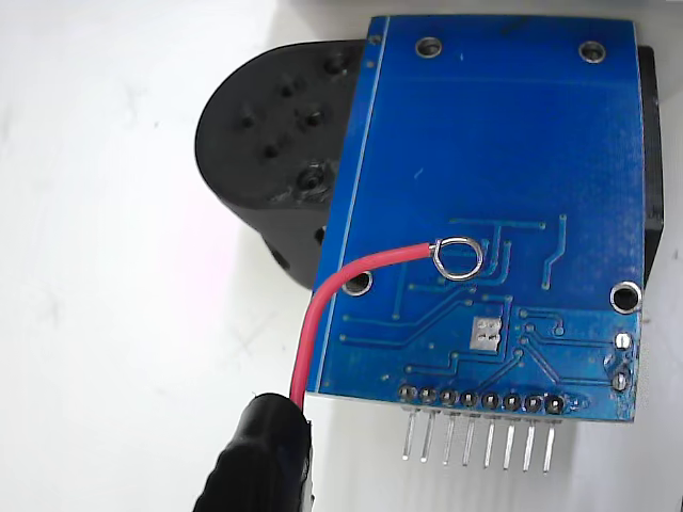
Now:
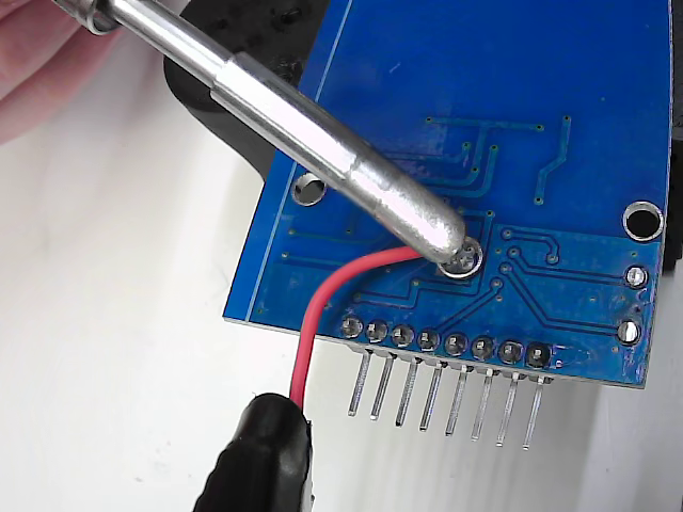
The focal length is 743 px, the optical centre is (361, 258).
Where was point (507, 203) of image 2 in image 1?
[521, 289]
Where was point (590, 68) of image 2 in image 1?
[579, 172]
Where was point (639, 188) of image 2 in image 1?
[622, 271]
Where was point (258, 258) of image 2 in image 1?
[320, 341]
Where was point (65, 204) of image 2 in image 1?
[71, 272]
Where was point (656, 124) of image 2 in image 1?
[633, 218]
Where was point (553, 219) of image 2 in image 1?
[557, 300]
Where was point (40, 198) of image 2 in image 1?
[43, 266]
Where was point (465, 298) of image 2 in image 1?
[495, 365]
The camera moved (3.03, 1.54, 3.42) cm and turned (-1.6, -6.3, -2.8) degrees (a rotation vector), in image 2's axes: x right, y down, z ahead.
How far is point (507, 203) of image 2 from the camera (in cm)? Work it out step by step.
Same point in image 1: (521, 289)
Lens distortion: small
With the camera's turn undone = (521, 289) rotated by (1.6, 6.3, 2.8) degrees = (607, 279)
Disparity in x = 607 − 507 = 100 px
Pixels from centre = 607 − 361 = 246 px
Depth = (focal length × move right − pixels from centre × move ahead) / disparity = (743 × 3.03 − 246 × 3.42) / 100 = (2251.29 − 841.32) / 100 = 1409.97 / 100 = 14.1 cm
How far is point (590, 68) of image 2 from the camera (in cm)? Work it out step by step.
Same point in image 1: (579, 172)
Lens distortion: too large to triangulate
Depth by eye ≈ 14.2 cm
